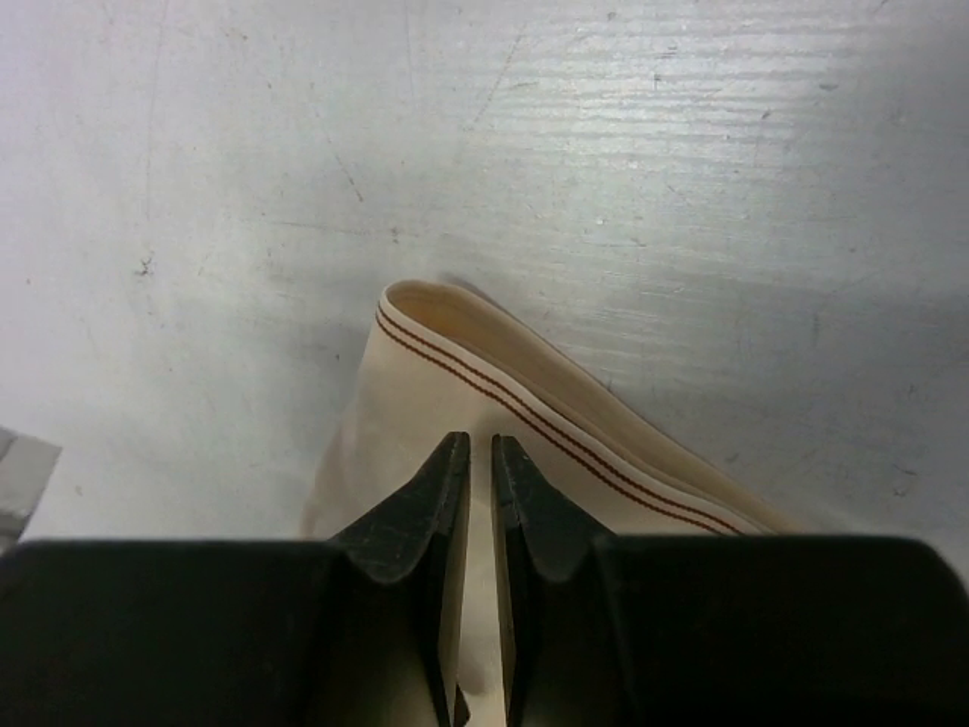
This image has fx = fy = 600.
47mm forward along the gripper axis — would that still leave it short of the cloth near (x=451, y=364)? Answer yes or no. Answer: no
